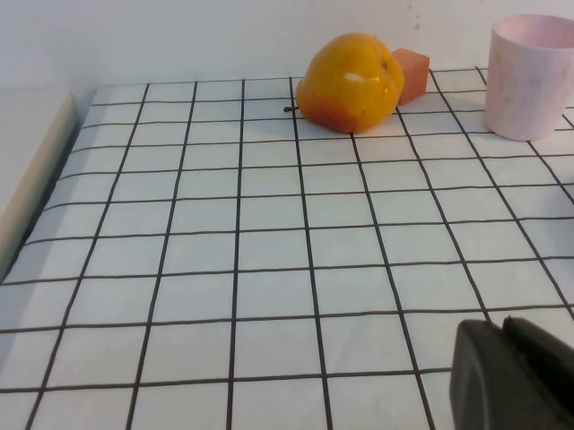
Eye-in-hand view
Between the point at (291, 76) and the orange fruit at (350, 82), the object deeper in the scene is the point at (291, 76).
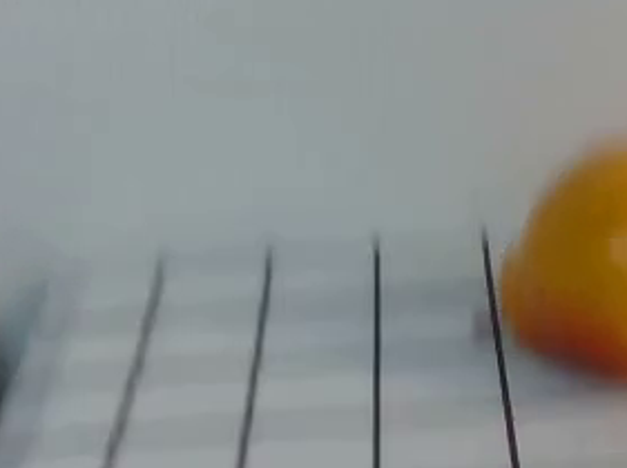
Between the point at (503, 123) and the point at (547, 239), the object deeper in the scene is the point at (503, 123).
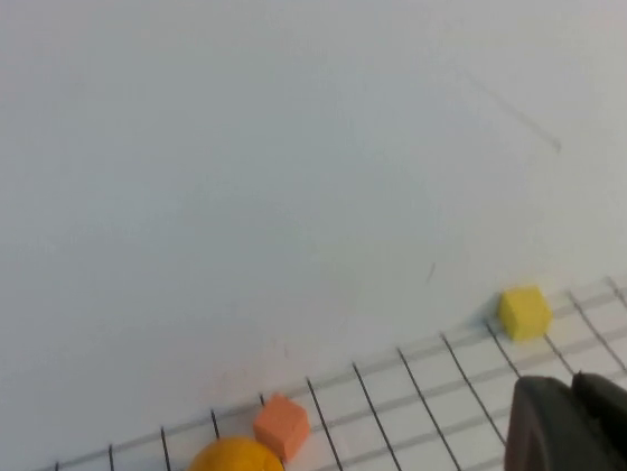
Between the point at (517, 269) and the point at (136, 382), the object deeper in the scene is the point at (517, 269).
